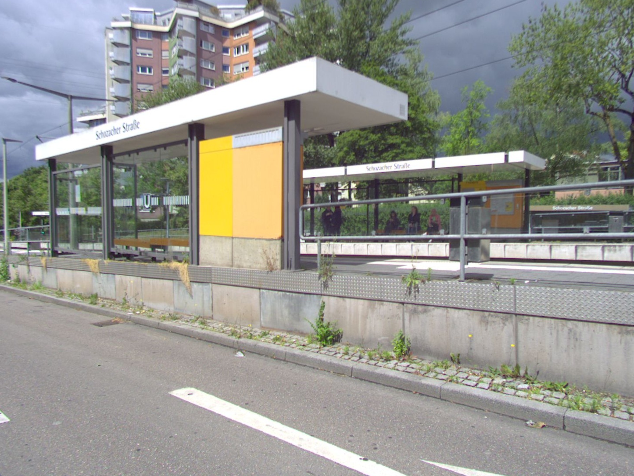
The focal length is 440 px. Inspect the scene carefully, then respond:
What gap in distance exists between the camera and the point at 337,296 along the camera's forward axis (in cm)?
544

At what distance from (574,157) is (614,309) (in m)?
31.5

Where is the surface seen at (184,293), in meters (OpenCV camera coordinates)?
(-2.36, 0.96, 7.80)

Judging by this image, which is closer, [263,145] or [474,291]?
[474,291]

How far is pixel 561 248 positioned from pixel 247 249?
9.10m

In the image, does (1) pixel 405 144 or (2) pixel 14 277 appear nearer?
(2) pixel 14 277

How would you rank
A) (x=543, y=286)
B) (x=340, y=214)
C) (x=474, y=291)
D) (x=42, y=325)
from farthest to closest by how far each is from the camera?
1. (x=340, y=214)
2. (x=42, y=325)
3. (x=474, y=291)
4. (x=543, y=286)

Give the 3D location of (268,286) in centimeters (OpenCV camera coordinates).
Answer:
(-70, 68, 625)

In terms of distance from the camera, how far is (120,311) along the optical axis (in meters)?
8.46

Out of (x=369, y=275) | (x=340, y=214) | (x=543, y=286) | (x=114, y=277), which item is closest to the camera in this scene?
(x=543, y=286)

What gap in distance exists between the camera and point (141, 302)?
28.7 feet

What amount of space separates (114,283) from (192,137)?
3.58 meters

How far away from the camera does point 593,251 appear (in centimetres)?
1123

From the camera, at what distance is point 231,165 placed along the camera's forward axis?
22.5 feet

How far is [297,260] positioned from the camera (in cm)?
606

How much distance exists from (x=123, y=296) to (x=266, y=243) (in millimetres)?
4615

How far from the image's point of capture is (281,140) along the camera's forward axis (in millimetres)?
6126

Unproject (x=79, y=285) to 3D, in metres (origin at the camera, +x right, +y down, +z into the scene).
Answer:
(-5.90, 1.14, 10.85)

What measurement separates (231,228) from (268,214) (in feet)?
2.87

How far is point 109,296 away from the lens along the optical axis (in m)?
9.77

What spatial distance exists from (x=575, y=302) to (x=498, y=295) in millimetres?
637

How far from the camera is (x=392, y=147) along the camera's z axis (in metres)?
38.8

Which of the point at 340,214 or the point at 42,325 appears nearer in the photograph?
the point at 42,325
